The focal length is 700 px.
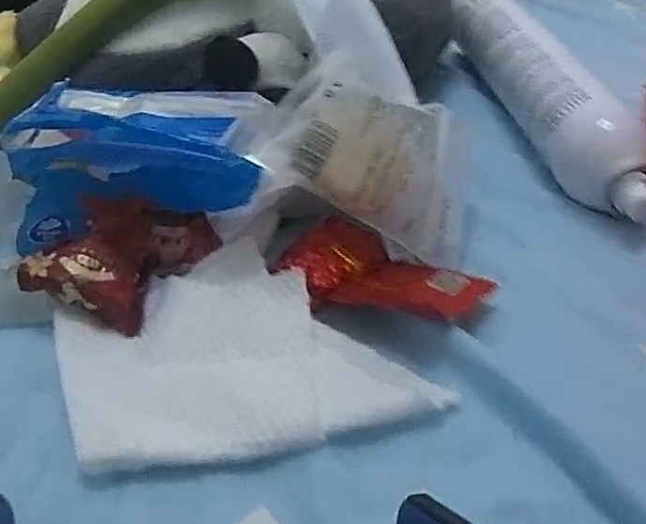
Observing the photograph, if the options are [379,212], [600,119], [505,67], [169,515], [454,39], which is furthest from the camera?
[454,39]

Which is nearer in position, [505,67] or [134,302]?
[134,302]

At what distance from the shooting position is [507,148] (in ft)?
1.351

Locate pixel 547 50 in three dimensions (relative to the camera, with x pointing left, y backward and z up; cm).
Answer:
(-13.9, -39.8, 12.9)

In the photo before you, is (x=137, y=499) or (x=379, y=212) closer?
(x=137, y=499)

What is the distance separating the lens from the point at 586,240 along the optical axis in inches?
13.50

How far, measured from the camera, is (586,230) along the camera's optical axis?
13.69 inches

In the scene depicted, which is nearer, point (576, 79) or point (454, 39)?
point (576, 79)

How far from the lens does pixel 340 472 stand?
0.804 feet

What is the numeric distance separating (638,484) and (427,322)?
0.114 meters

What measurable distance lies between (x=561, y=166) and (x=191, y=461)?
246 mm

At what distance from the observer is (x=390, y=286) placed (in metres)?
0.315

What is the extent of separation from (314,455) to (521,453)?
7.8 cm

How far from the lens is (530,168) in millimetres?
394

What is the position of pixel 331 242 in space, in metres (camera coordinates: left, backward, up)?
(-0.004, -0.331, 0.009)

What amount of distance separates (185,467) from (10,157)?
0.182 m

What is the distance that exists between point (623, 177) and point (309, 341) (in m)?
0.183

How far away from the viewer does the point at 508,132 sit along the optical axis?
0.425 metres

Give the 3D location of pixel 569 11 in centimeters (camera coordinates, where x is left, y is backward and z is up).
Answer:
(-22.3, -56.7, 22.3)

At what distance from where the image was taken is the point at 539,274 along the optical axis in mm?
326

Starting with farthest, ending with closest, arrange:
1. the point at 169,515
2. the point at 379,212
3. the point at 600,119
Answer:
the point at 600,119 → the point at 379,212 → the point at 169,515

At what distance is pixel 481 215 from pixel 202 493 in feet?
0.680

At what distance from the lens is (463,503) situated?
23.2 centimetres
